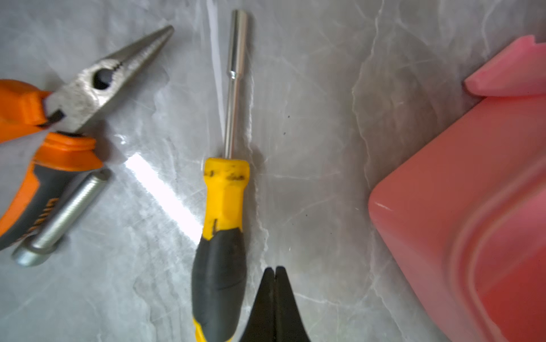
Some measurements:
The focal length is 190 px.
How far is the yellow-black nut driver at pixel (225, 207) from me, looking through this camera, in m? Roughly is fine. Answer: around 0.11 m
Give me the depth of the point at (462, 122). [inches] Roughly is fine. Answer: around 5 in
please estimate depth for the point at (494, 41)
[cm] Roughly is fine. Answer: around 14 cm
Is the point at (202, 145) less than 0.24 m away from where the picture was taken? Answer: yes
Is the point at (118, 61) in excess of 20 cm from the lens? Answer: no
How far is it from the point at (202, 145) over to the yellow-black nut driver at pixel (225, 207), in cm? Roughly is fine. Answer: around 4 cm
